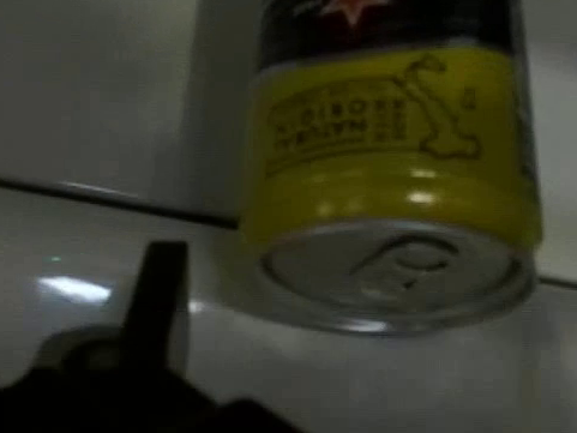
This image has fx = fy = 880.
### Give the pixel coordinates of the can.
x=397, y=116

